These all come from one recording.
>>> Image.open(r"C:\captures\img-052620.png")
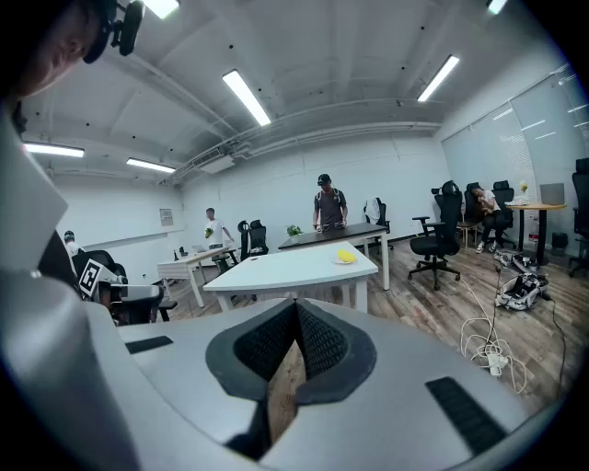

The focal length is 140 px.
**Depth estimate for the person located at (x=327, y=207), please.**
2.14 m

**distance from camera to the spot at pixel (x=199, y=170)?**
4.03 m

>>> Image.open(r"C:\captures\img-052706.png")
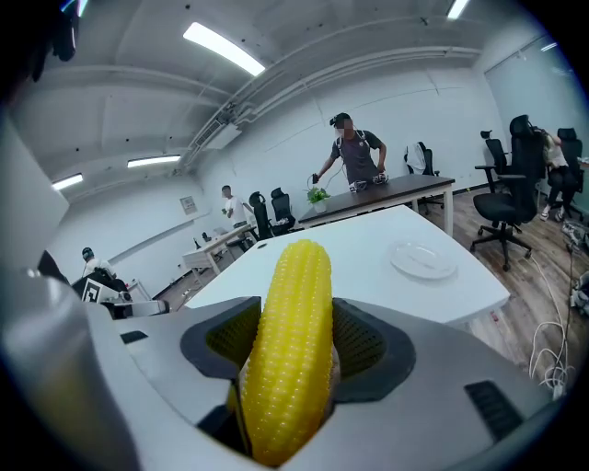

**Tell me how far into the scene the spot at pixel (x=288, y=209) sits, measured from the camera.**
2.92 m

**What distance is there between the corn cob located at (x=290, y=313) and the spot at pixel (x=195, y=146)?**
4.79 m

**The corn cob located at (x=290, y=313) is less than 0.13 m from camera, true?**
yes

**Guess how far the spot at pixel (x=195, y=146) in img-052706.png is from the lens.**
3.09 m

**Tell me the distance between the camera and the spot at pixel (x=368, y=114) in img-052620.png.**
2.78 m

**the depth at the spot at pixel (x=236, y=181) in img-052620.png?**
3.91 m

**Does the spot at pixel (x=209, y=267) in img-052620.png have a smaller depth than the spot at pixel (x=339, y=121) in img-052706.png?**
no

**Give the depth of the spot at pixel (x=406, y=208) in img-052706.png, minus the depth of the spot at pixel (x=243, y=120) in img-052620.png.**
-2.24 m

